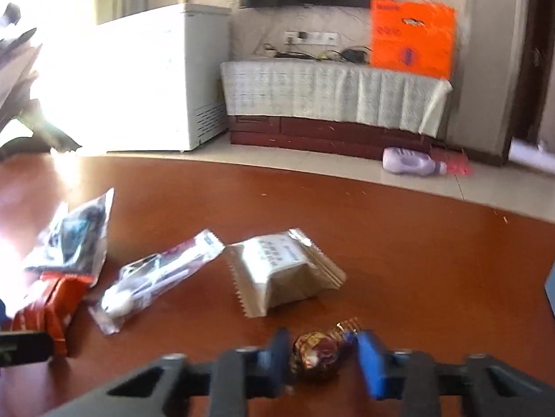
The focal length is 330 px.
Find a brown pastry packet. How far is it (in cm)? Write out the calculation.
Position in the image: (279, 268)
Endpoints: (235, 284), (324, 254)
Span in pixels = √((324 - 235)² + (284 - 254)²) = 94 px
Actual span ≈ 5.7 cm
Depth = focal length × actual span / span in pixels = 330 × 5.7 / 94 = 20.0 cm
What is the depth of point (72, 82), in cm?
151.2
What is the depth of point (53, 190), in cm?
33.5
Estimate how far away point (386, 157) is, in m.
1.629
